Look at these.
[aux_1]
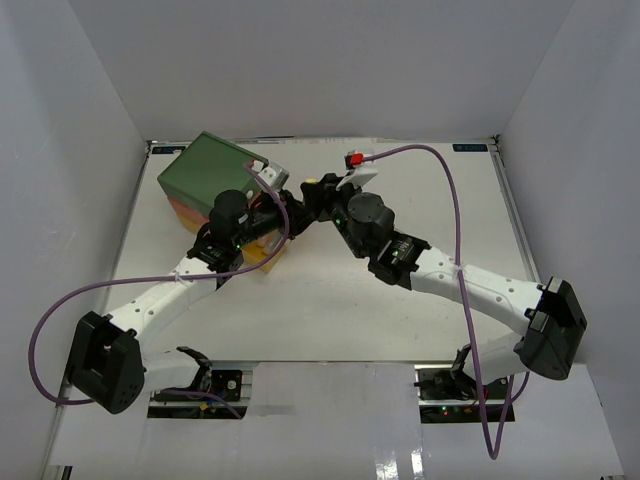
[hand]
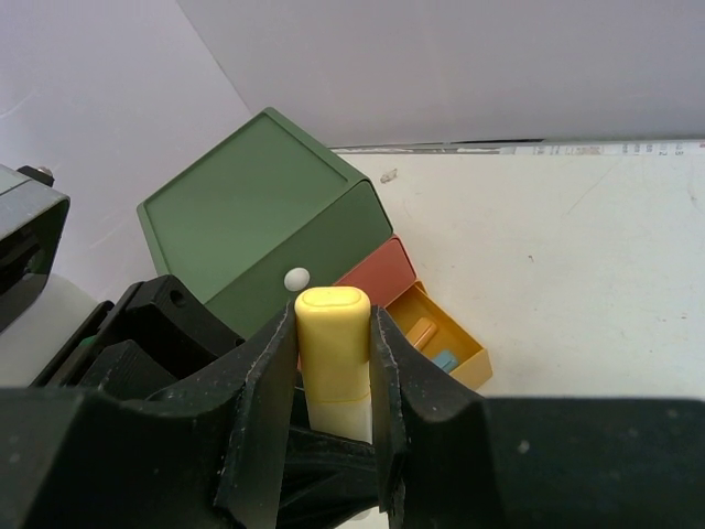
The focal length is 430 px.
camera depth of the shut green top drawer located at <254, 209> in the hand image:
37.0 cm
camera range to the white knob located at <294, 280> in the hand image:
34.2 cm
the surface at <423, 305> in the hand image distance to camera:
48.7 cm
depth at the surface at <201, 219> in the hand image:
39.4 cm
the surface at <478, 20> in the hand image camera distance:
50.7 cm
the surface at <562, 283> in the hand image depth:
45.5 cm
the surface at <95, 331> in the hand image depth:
15.1 cm
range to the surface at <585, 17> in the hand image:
45.6 cm
